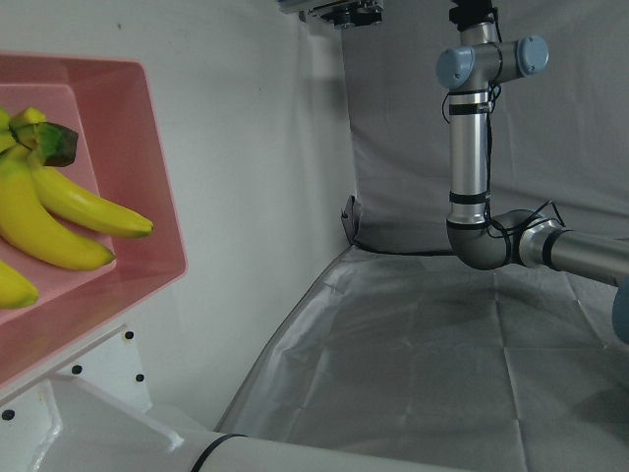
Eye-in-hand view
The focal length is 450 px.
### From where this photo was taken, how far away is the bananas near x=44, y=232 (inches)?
17.3 inches

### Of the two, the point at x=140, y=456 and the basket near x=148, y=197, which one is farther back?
the basket near x=148, y=197

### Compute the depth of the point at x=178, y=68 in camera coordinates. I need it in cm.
69.7 centimeters

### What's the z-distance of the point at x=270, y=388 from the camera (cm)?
84.1 centimeters

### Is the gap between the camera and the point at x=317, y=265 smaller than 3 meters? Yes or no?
yes

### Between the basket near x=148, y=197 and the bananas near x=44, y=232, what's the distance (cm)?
11.8 centimeters

